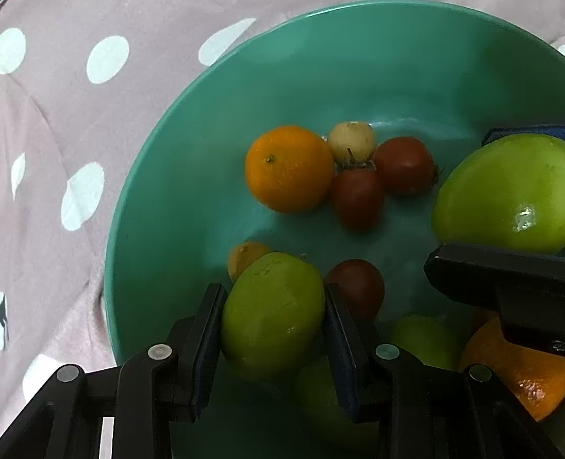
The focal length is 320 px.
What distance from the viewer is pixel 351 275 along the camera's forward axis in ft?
0.433

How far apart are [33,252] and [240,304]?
28.9cm

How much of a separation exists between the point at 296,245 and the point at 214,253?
43 millimetres

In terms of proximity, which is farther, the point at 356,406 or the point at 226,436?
the point at 226,436

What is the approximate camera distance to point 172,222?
0.141 m

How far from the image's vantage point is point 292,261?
0.109m

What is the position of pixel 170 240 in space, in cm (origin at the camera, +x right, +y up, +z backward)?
(-5.1, -0.5, -13.9)

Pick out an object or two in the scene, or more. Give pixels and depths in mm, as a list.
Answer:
- green bowl (380, 28): 125 mm
- large green fruit (511, 193): 59 mm

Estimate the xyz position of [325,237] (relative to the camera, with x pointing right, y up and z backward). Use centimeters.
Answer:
(2.2, -0.4, -16.5)

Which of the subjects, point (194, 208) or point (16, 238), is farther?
point (16, 238)

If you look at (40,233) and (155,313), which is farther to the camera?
(40,233)

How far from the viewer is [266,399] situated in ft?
0.413

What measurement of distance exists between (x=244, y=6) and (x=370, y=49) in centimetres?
23.0

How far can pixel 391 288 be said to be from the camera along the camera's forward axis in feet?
0.478

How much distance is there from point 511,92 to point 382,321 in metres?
0.125

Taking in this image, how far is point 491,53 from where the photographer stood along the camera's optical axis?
103 mm

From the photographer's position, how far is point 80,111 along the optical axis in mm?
306

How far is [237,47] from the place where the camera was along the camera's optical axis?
132 millimetres
